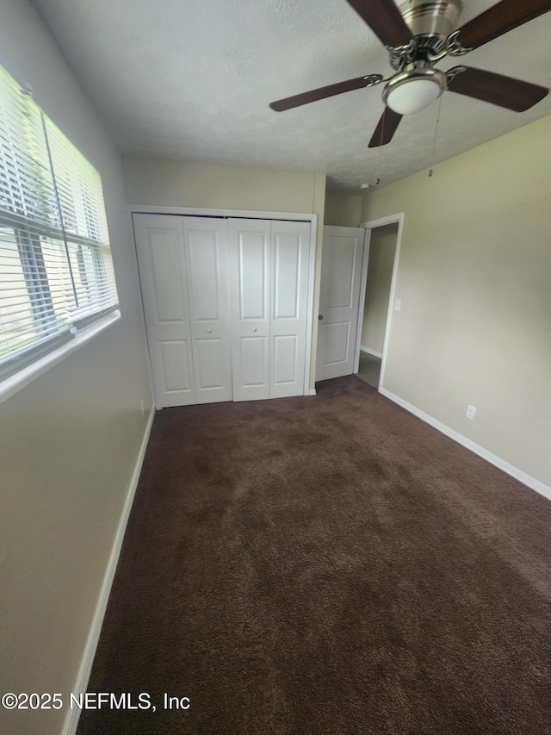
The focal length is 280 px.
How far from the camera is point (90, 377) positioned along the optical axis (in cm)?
139

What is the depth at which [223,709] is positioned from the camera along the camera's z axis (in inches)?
39.8

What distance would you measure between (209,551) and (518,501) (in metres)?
2.10

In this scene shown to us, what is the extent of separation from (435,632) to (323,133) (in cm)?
301

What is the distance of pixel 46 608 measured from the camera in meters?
0.87

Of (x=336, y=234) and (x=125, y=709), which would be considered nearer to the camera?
(x=125, y=709)

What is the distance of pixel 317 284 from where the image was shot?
3221 mm

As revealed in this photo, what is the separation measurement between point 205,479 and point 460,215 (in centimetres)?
308

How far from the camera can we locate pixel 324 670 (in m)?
1.11

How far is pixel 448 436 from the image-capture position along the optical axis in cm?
273

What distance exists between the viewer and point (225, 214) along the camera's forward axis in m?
2.85

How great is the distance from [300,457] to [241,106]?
2489mm

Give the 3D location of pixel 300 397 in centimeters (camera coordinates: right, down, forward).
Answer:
(32, 38, 357)

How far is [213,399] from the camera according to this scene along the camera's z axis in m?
3.38

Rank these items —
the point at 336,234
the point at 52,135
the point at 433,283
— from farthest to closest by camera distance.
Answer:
the point at 336,234, the point at 433,283, the point at 52,135

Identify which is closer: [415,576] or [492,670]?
[492,670]

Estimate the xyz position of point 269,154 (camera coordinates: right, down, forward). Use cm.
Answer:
(-6, -184, 246)

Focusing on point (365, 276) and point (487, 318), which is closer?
point (487, 318)

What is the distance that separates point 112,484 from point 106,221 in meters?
1.71

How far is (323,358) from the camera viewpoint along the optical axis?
156 inches

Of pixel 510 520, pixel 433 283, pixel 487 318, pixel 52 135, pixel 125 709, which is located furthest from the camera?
pixel 433 283

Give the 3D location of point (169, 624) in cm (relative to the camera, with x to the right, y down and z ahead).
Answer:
(-47, 113, 125)

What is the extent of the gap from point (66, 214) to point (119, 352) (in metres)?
0.89
